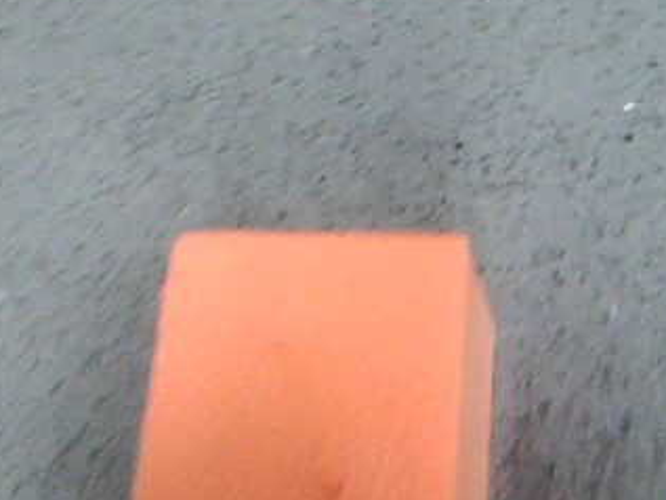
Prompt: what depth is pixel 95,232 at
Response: 11.1 in

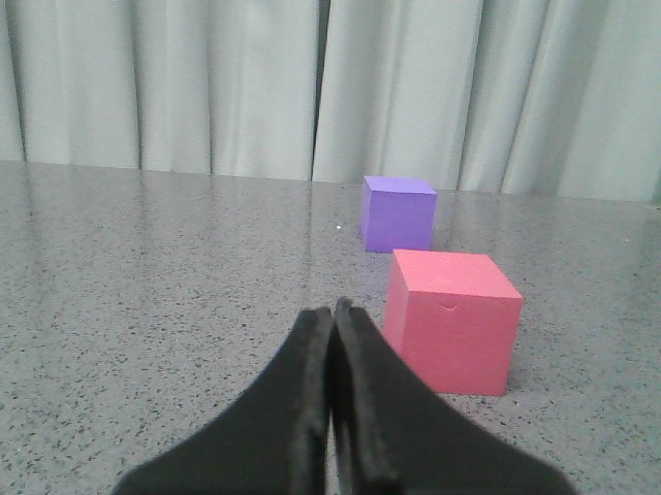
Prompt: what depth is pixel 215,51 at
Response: 26.5 in

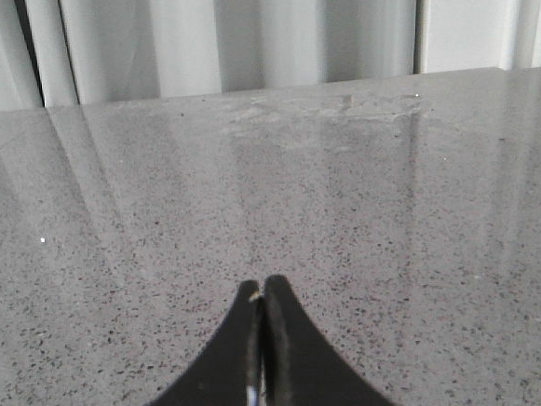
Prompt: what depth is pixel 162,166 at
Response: 17.9 in

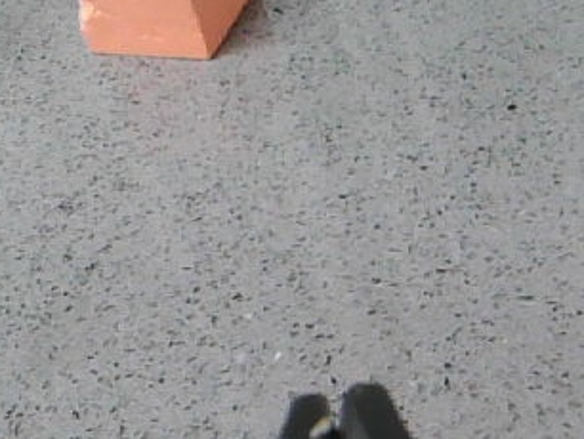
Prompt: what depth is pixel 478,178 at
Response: 12.6 in

